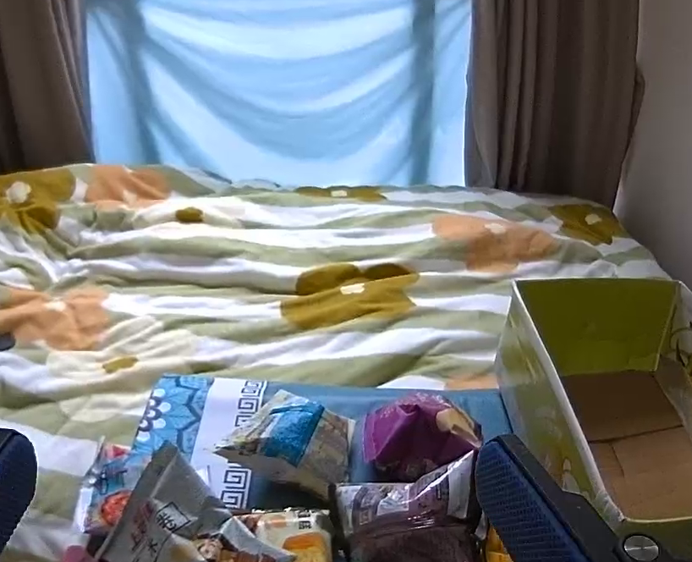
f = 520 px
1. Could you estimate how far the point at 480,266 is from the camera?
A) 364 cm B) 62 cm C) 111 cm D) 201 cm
C
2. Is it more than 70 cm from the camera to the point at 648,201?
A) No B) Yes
B
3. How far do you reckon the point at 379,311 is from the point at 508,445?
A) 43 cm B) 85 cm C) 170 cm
B
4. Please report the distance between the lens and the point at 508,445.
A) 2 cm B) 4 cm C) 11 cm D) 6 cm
C
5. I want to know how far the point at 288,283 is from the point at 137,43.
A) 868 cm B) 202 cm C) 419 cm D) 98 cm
D
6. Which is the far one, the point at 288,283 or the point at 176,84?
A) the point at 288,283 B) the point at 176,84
B
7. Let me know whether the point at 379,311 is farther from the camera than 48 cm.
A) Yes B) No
A
